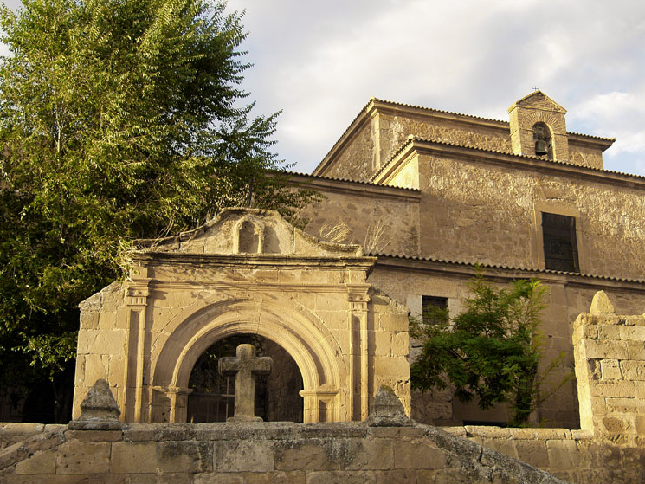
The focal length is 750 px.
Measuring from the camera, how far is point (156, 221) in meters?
12.4

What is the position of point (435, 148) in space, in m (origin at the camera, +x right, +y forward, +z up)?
(2.73, 18.22, 2.27)

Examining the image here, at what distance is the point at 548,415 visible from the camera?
13.7 metres

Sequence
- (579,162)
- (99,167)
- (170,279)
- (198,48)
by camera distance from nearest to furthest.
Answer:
(170,279) → (99,167) → (198,48) → (579,162)

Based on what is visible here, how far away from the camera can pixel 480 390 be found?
12566 mm

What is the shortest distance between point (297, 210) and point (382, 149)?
4880 millimetres

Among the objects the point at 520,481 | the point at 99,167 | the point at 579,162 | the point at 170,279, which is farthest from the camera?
the point at 579,162

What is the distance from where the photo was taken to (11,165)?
13.2 metres

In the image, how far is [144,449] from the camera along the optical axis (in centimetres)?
654

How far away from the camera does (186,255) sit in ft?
33.3

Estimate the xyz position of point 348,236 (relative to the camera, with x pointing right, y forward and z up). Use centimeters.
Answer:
(58, 1687, 12)

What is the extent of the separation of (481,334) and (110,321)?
6.52 m

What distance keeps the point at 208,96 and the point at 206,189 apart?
8.78ft

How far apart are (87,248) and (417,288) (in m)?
6.03

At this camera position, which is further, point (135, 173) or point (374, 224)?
point (374, 224)

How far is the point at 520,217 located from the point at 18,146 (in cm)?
1161

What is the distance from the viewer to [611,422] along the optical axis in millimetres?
9664

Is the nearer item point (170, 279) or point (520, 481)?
point (520, 481)

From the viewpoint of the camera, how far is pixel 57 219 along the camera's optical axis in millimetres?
12090

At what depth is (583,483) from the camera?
369 inches

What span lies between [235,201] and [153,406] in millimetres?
4737

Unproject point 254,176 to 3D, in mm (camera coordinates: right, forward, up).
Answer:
(-1274, 14010, 1226)
